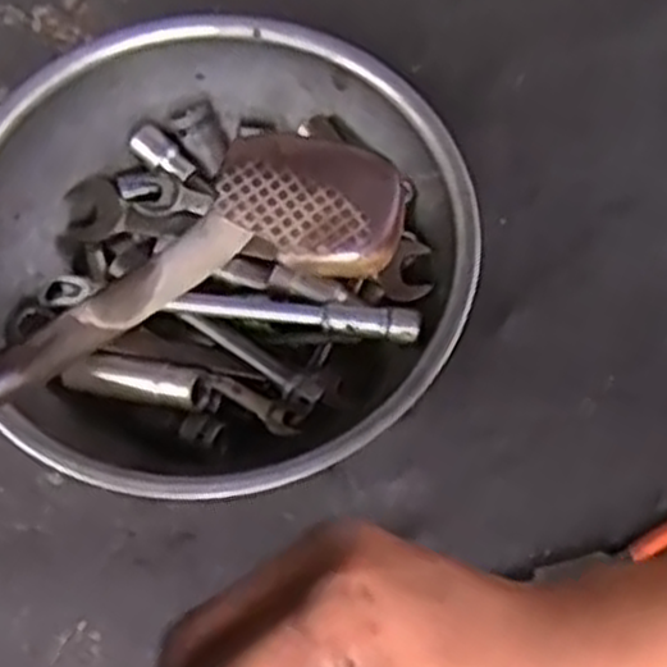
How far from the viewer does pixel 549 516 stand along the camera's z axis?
54.0cm

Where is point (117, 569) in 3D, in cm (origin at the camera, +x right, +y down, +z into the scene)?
(-11.3, 12.3, 53.9)

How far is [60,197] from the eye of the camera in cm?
58.4

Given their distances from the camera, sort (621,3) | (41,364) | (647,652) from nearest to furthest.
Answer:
(647,652)
(41,364)
(621,3)

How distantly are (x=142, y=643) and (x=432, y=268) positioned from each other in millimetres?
242

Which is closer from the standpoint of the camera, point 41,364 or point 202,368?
point 41,364

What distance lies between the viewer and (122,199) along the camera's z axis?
57.9 cm

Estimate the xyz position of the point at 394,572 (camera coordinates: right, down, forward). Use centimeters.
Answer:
(1.6, 6.2, 26.5)

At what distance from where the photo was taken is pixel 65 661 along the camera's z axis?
0.52 m

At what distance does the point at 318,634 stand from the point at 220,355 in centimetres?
29.3

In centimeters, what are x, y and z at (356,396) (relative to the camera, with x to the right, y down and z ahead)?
(1.2, 3.2, 52.5)

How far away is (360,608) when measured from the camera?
0.834 feet

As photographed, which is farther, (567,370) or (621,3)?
(621,3)

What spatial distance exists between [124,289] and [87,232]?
0.25 meters

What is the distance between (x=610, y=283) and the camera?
1.952 feet

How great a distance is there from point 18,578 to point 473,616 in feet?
1.11

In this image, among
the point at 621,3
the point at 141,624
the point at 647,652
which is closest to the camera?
the point at 647,652

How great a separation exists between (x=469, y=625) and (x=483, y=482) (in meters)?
0.29

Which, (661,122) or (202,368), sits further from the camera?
(661,122)

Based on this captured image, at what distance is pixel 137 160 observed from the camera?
1.936 ft

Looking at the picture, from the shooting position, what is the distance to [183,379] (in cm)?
52.1

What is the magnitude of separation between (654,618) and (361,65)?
1.170ft

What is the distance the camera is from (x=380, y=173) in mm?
282
